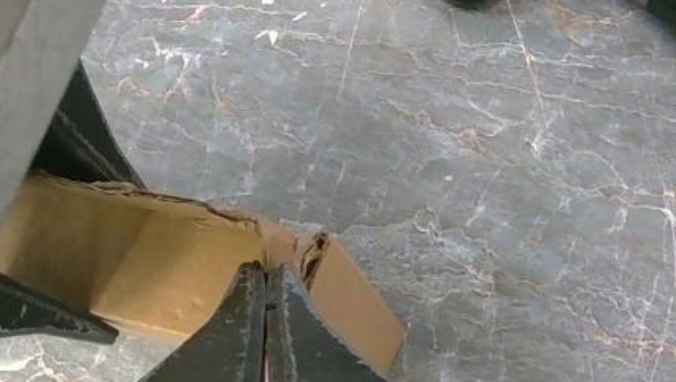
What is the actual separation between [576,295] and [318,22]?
18.2cm

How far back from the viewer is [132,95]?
360 millimetres

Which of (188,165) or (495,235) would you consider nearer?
(495,235)

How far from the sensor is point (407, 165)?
311mm

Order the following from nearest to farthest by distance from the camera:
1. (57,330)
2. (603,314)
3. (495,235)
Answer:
(57,330) → (603,314) → (495,235)

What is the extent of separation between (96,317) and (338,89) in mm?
195

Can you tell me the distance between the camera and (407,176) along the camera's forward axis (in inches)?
12.17

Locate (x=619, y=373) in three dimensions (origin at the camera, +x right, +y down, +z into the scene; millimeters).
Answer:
(102, 67, 260)

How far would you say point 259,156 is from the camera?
0.329 meters

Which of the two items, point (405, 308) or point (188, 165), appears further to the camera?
point (188, 165)

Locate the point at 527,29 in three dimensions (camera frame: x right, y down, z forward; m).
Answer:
(0.087, -0.075, 0.327)

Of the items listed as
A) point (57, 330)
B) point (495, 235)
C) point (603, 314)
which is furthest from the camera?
point (495, 235)

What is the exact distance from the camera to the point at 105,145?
0.168 m

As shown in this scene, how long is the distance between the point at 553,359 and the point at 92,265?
178 millimetres

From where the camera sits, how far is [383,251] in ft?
0.975

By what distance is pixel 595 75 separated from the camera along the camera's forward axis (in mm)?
311

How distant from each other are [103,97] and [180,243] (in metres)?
0.227

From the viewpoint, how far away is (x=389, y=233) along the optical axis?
0.300 meters

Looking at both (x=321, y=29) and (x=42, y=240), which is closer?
(x=42, y=240)

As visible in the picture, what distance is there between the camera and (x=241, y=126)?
0.338 metres

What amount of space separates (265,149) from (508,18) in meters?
0.130

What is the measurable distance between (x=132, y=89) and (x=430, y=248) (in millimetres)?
183

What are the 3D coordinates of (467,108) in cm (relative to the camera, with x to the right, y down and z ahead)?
(5.7, -3.7, 31.7)
